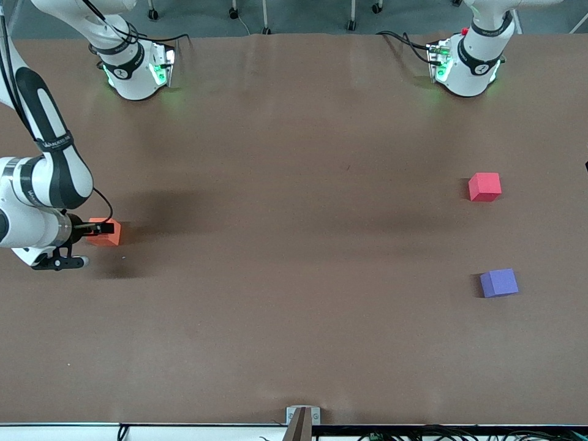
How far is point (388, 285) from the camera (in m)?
1.069
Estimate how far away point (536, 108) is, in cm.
126.2
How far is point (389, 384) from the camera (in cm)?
98.4
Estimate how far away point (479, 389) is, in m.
0.977
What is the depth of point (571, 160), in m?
1.199
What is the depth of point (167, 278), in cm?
109.0
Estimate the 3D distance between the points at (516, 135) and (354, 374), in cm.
86.0
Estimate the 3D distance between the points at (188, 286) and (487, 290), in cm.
78.5
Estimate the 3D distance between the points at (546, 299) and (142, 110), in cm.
129.5
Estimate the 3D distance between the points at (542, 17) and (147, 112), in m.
2.430
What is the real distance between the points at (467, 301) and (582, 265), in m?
0.334
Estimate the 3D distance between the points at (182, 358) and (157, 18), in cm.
225.7
